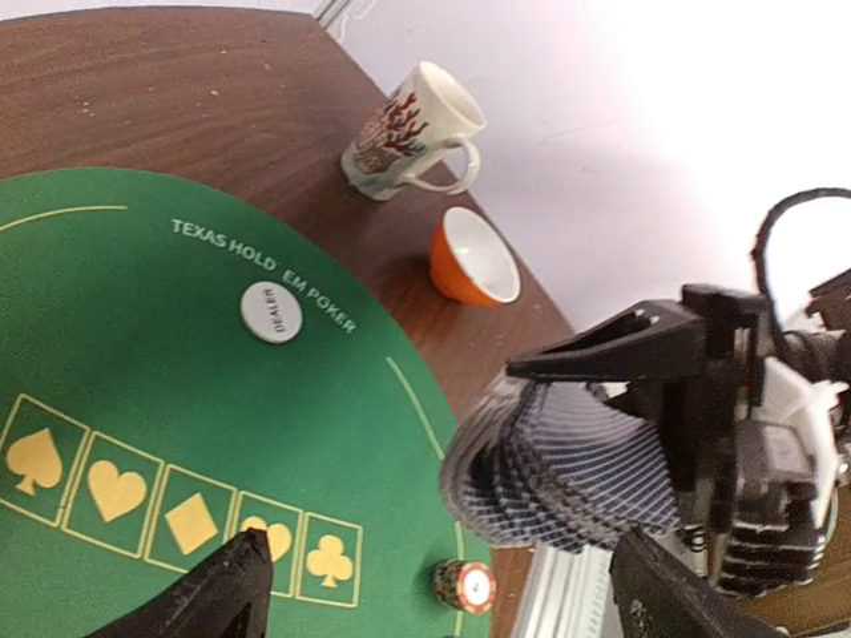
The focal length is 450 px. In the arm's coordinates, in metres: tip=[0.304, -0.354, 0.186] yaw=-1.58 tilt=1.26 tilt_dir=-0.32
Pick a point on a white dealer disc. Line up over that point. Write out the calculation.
White dealer disc: at (270, 309)
Where the gripper would land: (218, 585)
Error right in the image ≈ -0.013 m (measured in the arm's xy plane; from this camera angle, the point appears right of the landing spot)
Error up in the image ≈ 0.185 m
Image right, in the arm's axes = (cos(yaw), sin(yaw)) = (cos(-1.58), sin(-1.58)) = (-0.009, -1.000)
Image up, in the arm's axes = (-sin(yaw), cos(yaw)) = (1.000, -0.009)
Move = error right × image right + error up × image up = -0.013 × (-0.009, -1.000) + 0.185 × (1.000, -0.009) = (0.185, 0.011) m
New position = tip + move = (0.304, -0.354) + (0.185, 0.011) = (0.489, -0.343) m
Length of the move = √(0.185² + 0.011²) = 0.185 m
Lined up before moving (within 0.02 m)? 0.185 ≥ 0.02, so no
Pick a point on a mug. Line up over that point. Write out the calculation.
Mug: at (430, 116)
Where the gripper would land: (218, 585)
Error right in the image ≈ 0.029 m
Error up in the image ≈ 0.375 m
Image right, in the arm's axes = (cos(yaw), sin(yaw)) = (cos(-1.58), sin(-1.58)) = (-0.009, -1.000)
Image up, in the arm's axes = (-sin(yaw), cos(yaw)) = (1.000, -0.009)
Move = error right × image right + error up × image up = 0.029 × (-0.009, -1.000) + 0.375 × (1.000, -0.009) = (0.375, -0.032) m
New position = tip + move = (0.304, -0.354) + (0.375, -0.032) = (0.679, -0.386) m
Length of the move = √(0.375² + (-0.032)²) = 0.376 m
Lined up before moving (within 0.02 m)? 0.376 ≥ 0.02, so no
